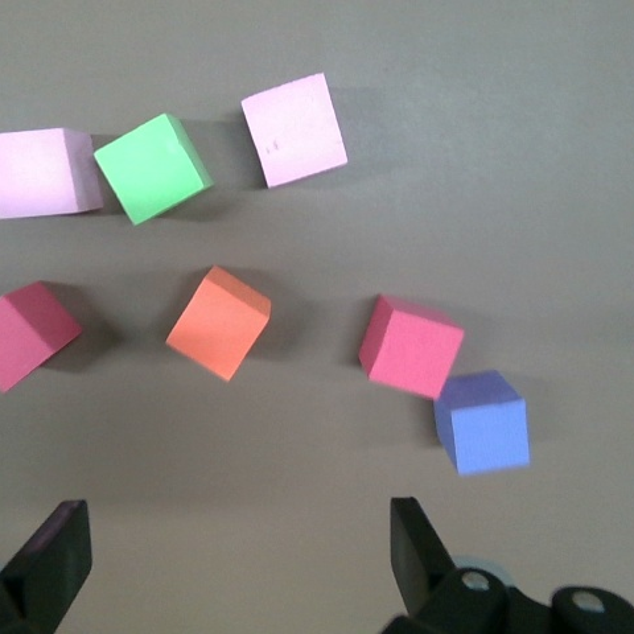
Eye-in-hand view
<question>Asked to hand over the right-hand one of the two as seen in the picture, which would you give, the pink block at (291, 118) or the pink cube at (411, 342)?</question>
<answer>the pink cube</answer>
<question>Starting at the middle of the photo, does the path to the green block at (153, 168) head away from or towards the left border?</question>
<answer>towards</answer>
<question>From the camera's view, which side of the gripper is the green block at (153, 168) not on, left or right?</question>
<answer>right</answer>
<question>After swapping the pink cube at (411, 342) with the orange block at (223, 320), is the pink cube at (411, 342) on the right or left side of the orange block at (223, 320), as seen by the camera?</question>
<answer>left</answer>
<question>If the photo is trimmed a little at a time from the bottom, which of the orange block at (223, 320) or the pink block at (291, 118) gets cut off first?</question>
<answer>the orange block</answer>
